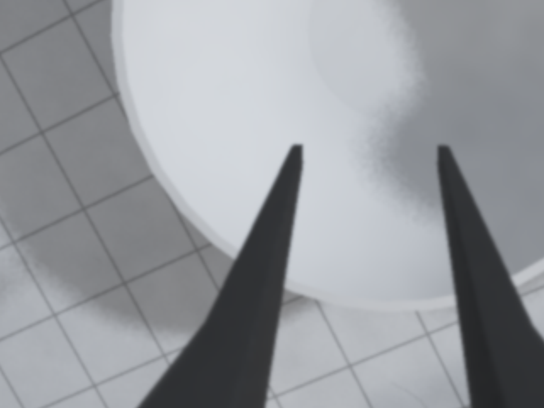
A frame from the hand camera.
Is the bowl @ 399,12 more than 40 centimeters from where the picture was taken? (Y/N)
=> N.
